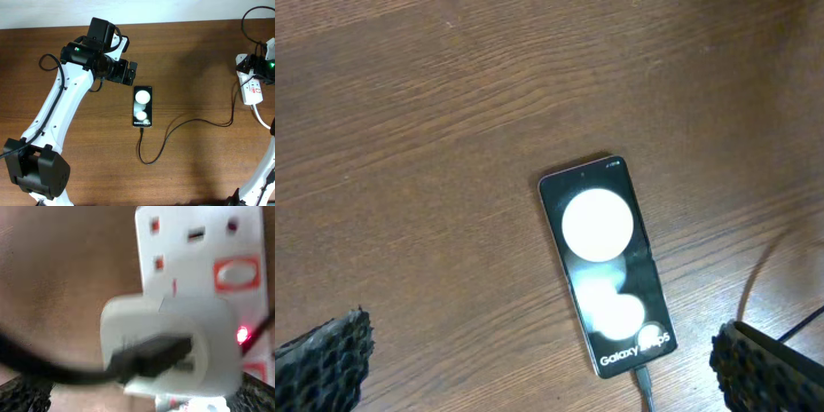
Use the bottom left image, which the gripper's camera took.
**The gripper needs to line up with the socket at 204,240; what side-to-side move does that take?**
0.034 meters to the right to line up with the socket at 204,240.

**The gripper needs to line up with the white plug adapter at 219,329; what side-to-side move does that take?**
0.030 meters to the right to line up with the white plug adapter at 219,329.

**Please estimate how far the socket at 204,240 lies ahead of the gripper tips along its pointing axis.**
Still 0.032 meters.

